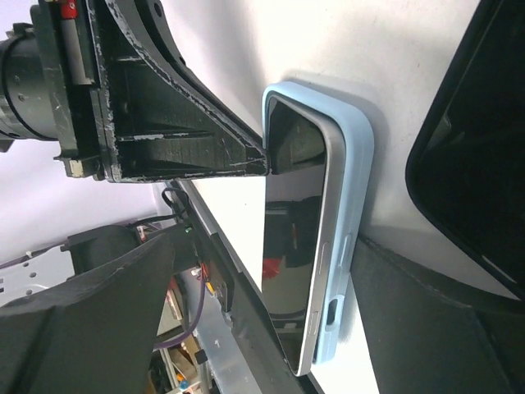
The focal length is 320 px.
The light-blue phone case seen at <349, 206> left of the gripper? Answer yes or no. No
